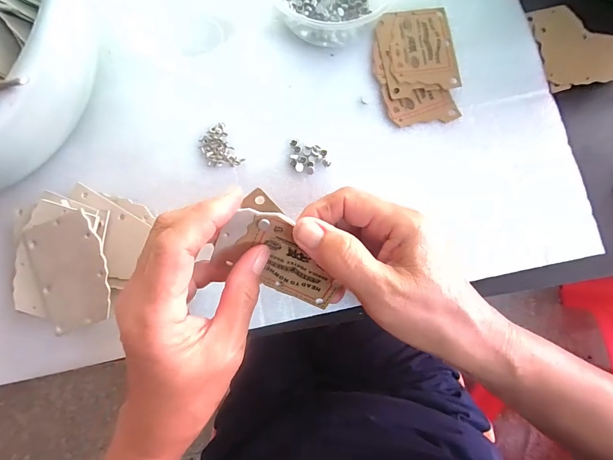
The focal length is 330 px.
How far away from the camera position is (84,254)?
242 mm

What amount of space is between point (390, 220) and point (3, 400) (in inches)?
52.18

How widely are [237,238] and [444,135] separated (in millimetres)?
195

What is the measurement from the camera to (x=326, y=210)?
19.6cm

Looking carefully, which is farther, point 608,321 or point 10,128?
point 608,321

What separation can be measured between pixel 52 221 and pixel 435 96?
0.322 meters

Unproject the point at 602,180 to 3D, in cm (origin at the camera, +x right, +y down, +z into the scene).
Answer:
(25.7, -4.3, 28.5)

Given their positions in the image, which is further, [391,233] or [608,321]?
[608,321]

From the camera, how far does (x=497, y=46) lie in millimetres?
284

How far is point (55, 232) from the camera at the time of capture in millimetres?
246

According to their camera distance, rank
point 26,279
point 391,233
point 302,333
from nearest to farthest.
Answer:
point 391,233 → point 26,279 → point 302,333

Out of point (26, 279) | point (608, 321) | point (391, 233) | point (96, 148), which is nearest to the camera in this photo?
point (391, 233)

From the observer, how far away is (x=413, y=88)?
0.277 m

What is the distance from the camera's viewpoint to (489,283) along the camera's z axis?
264 mm

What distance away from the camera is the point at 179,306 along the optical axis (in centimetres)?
16.0

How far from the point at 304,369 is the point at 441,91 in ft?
1.139

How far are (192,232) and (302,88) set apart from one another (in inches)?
7.18

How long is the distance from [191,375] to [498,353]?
0.161 metres

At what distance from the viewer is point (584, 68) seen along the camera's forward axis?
287 mm

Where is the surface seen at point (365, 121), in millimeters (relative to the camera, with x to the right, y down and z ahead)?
(50, -92, 277)

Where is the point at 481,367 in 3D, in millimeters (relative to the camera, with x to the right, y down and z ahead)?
(94, 74, 175)

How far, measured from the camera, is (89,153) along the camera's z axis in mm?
273

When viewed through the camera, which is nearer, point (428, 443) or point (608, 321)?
point (428, 443)
